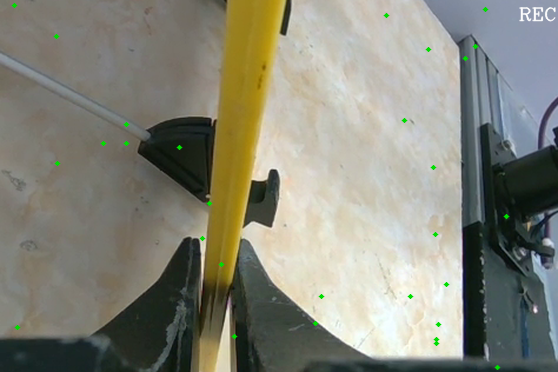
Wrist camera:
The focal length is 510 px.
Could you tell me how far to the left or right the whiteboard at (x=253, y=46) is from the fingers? right 0.5 centimeters
